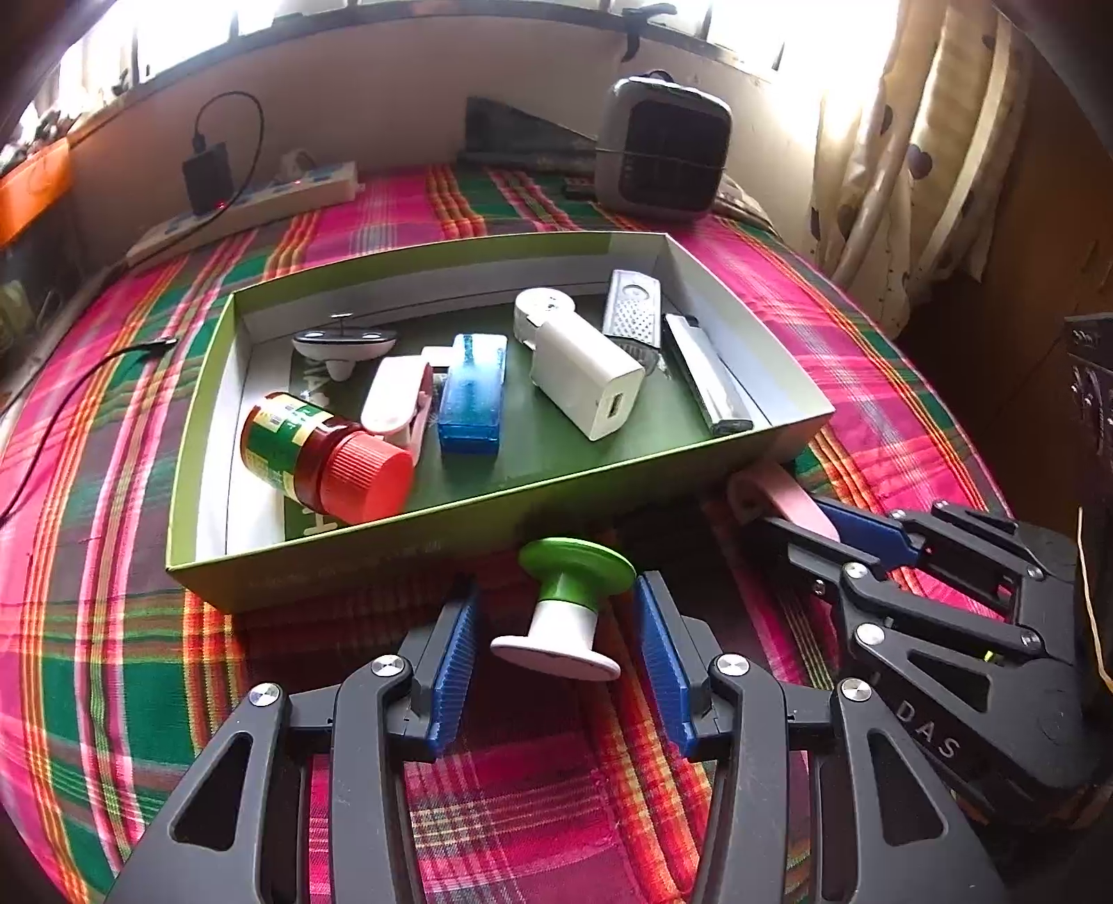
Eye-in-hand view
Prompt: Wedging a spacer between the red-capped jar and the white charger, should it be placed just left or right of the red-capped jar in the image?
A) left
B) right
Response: B) right

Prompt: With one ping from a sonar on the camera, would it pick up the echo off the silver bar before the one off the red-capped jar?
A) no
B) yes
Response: A) no

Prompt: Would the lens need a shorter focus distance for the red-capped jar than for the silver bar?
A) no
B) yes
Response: B) yes

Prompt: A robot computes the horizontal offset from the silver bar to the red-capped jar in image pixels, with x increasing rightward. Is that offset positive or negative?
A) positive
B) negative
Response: B) negative

